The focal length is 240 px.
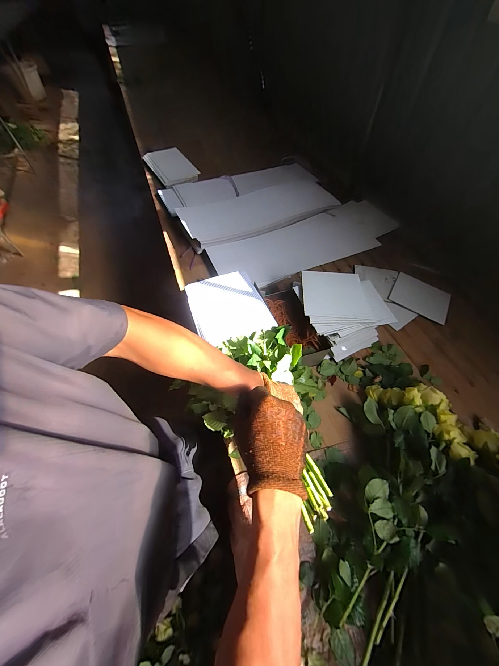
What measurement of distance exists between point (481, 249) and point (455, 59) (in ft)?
1.923

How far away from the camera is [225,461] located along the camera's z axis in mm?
683

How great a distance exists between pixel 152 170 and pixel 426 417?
1536mm

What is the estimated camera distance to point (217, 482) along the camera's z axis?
0.651 m

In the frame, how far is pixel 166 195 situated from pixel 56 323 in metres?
1.048

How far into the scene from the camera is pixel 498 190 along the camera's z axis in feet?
2.497

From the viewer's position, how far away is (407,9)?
81.6cm

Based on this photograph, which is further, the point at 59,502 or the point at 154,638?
the point at 154,638

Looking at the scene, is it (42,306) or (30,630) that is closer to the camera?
(30,630)

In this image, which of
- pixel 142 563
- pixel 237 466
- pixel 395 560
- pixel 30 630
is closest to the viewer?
pixel 30 630

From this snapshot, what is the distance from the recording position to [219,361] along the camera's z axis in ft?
1.153

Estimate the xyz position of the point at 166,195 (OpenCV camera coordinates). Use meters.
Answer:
(-0.369, -0.613, 1.082)

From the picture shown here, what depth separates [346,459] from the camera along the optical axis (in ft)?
1.765

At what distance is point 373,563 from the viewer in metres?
0.388

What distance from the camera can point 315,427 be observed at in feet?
1.891

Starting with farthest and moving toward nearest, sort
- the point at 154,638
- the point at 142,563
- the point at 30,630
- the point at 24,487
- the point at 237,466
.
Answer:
the point at 154,638, the point at 237,466, the point at 142,563, the point at 24,487, the point at 30,630

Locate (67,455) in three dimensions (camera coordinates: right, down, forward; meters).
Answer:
(-0.169, 0.114, 0.227)

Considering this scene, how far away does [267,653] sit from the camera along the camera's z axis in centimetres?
19.4

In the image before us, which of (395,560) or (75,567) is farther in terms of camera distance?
(395,560)

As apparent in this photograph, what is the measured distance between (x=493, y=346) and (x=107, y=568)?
0.919 metres

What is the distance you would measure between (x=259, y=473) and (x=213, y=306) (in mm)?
401

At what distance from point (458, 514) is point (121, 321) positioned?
613 mm

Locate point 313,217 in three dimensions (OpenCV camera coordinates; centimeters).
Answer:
(25.3, -45.8, 96.8)
